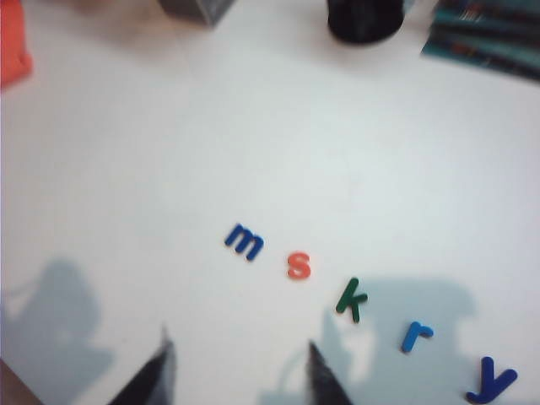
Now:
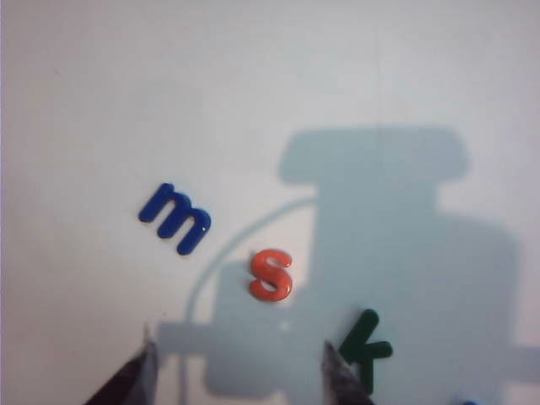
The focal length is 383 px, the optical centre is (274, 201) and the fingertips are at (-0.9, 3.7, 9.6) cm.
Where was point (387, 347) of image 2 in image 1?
[365, 295]
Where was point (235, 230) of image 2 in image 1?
[278, 244]
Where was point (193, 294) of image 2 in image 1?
[255, 280]
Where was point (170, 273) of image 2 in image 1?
[242, 272]
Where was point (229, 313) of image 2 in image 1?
[276, 288]
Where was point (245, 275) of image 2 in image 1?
[283, 268]
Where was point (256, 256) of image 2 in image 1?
[289, 256]
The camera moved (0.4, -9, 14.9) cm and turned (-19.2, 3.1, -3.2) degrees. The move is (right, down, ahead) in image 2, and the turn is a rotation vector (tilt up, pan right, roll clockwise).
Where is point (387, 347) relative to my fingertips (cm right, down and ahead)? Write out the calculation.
Match in image 1: (365, 295)
Lens distortion: small
Without the rotation = (365, 295) rotated by (19.2, -3.1, 3.2) degrees = (339, 169)
Disparity in y = 169 - 347 = -178 px
Pixels from centre = 169 - 201 = -32 px
Depth = (focal length · move down - pixels from centre · move ahead) / disparity = (383 · (-9) - (-32) · 14.9) / (-178) = (-3447 - (-476.8)) / (-178) = -2970.2 / (-178) = 16.7 cm
Right of the camera = (x - centre x) · depth / focal length = (387 - 274) · 16.7 / 383 = 4.9 cm
Down from the camera = (y - centre y) · depth / focal length = (347 - 201) · 16.7 / 383 = 6.4 cm
Offset = (right, down, depth) - fingertips = (4.9, 6.4, 16.7) - (-0.9, 3.7, 9.6) = (5.8, 2.7, 7.1) cm
Between the fingers? no
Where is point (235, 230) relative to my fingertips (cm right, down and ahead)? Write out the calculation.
Match in image 1: (278, 244)
Lens distortion: small
Without the rotation = (278, 244) rotated by (19.2, -3.1, 3.2) degrees = (258, 114)
Disparity in y = 114 - 230 = -116 px
Pixels from centre = 114 - 201 = -87 px
Depth = (focal length · move down - pixels from centre · move ahead) / disparity = (383 · (-9) - (-87) · 14.9) / (-116) = (-3447 - (-1296.3)) / (-116) = -2150.7 / (-116) = 18.5 cm
Right of the camera = (x - centre x) · depth / focal length = (235 - 274) · 18.5 / 383 = -1.9 cm
Down from the camera = (y - centre y) · depth / focal length = (230 - 201) · 18.5 / 383 = 1.4 cm
Offset = (right, down, depth) - fingertips = (-1.9, 1.4, 18.5) - (-0.9, 3.7, 9.6) = (-1.0, -2.3, 8.9) cm
Between the fingers? no
